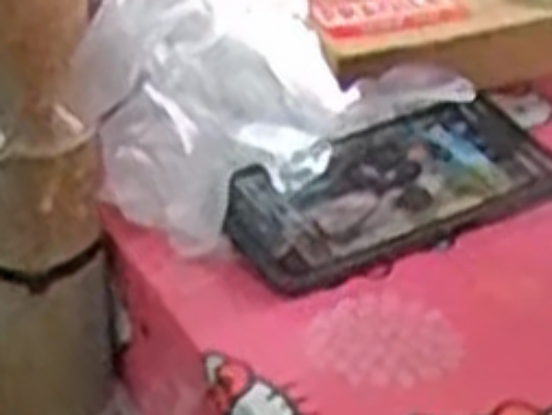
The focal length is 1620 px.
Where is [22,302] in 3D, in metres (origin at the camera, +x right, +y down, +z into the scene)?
(-0.110, 0.041, 0.717)

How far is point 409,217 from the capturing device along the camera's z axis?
0.722 metres

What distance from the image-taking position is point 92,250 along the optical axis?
0.719 meters

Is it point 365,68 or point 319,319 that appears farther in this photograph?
point 365,68

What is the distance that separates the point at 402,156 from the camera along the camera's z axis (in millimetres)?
747

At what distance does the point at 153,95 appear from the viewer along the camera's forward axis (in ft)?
2.280

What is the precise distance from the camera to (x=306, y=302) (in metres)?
0.682

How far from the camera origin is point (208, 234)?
724 mm

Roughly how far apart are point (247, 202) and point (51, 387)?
12.4 centimetres

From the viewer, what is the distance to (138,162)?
711mm

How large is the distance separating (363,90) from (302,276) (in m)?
0.108

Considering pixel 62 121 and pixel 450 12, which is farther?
pixel 450 12

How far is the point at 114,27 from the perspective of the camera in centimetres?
65.9

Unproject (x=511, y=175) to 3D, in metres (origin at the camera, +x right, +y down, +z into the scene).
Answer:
(0.110, -0.015, 0.753)

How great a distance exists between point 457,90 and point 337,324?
14.8 cm

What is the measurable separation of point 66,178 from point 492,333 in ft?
0.628

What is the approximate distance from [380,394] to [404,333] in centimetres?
4.2

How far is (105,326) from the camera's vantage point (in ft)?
2.430

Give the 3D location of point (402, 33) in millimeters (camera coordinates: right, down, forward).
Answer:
(60, -82, 764)

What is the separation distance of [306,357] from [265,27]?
0.147 meters
